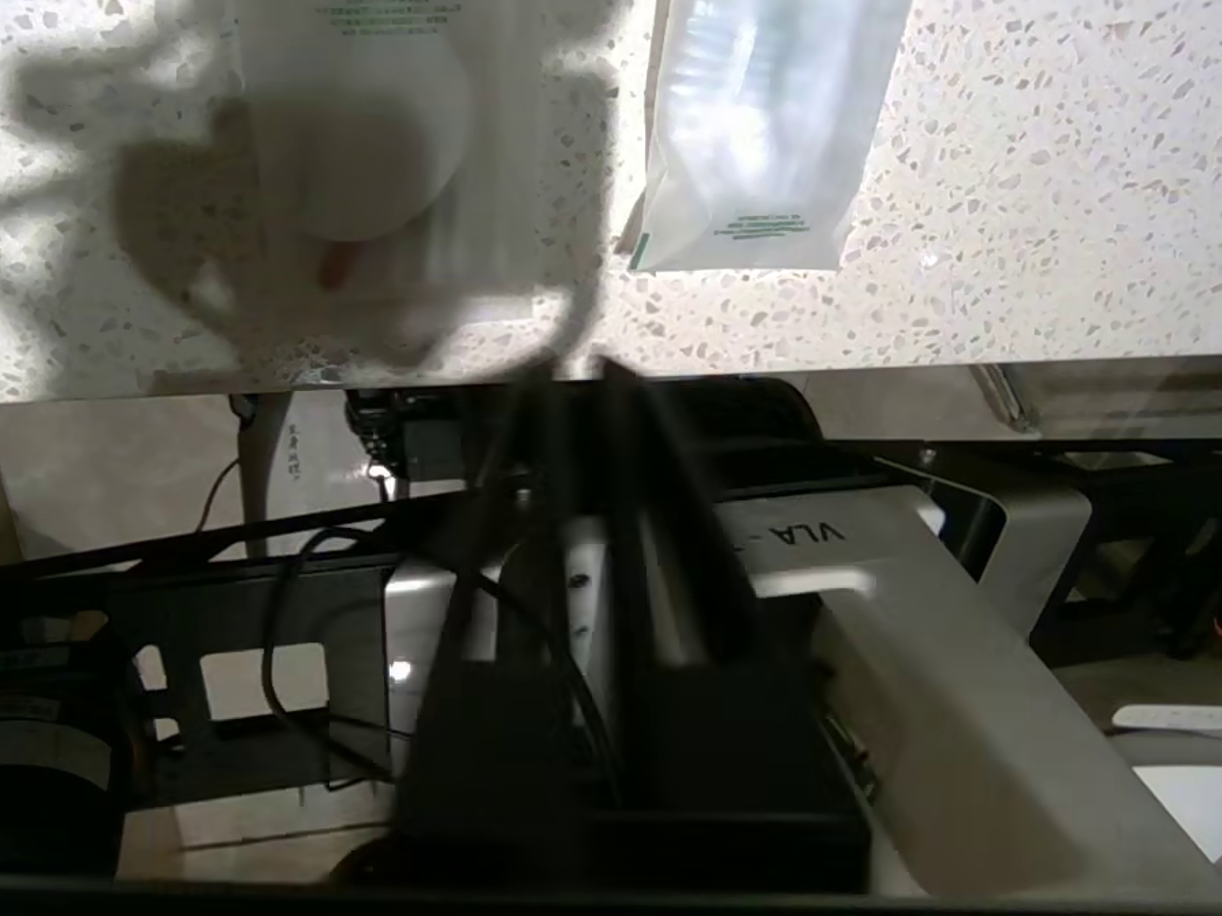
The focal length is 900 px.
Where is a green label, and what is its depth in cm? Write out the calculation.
Location: (368, 15)
Endpoints: (326, 17), (458, 13)
Size in pixels = sqrt((458 - 326)**2 + (17 - 13)**2) = 132 px
True size ~ 2.7 cm
Distance from the camera = focal length * true size / size in pixels = 900 * 2.7 / 132 = 18.4 cm
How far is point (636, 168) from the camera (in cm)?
22.8
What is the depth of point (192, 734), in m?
0.414
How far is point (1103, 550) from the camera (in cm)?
48.3
